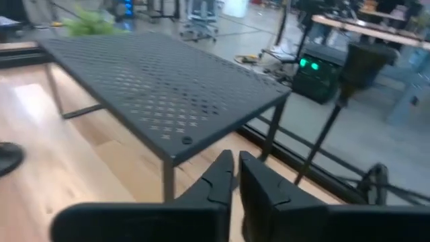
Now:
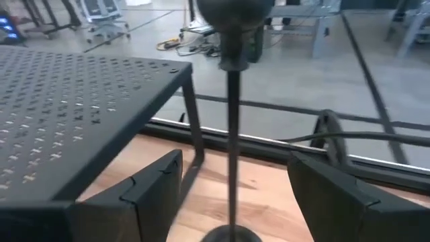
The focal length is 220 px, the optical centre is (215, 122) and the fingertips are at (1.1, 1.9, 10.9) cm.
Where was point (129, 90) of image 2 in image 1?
[241, 94]
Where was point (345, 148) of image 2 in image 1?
[385, 197]
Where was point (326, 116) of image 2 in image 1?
[379, 169]
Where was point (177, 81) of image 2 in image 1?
[277, 100]
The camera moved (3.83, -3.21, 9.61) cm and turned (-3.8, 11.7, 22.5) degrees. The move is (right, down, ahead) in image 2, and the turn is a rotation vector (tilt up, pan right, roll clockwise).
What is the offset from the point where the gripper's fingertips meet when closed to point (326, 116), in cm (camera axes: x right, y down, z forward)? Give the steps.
In image 1: (379, 169)
Lens distortion: small, but the parallax is too slight for a reliable depth
Estimated depth ~ 30.8 cm
Right of the camera = (x - centre x) * depth / focal length = (326 - 215) * 30.8 / 220 = 15.5 cm
Down from the camera = (y - centre y) * depth / focal length = (116 - 122) * 30.8 / 220 = -0.8 cm
Offset = (right, down, depth) - fingertips = (15.5, -0.8, 30.8) - (1.1, 1.9, 10.9) = (14.4, -2.7, 19.9) cm
Is that point where the fingertips would close? no
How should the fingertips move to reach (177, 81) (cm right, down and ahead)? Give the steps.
In image 1: (277, 100)
Lens distortion: small
With the camera's turn undone = (277, 100) rotated by (3.8, -11.7, -22.5) degrees = (217, 73)
Disparity in x = 217 - 177 = 40 px
Pixels from centre = 217 - 215 = 2 px
Depth = (focal length * move right - pixels from centre * move ahead) / disparity = (220 * 3.83 - 2 * 9.61) / 40 = (842.6 - 19.22) / 40 = 823.38 / 40 = 20.6 cm
Right of the camera = (x - centre x) * depth / focal length = (177 - 215) * 20.6 / 220 = -3.6 cm
Down from the camera = (y - centre y) * depth / focal length = (81 - 122) * 20.6 / 220 = -3.8 cm
Offset = (right, down, depth) - fingertips = (-3.6, -3.8, 20.6) - (1.1, 1.9, 10.9) = (-4.7, -5.7, 9.7) cm
Is that point where the fingertips would close? no
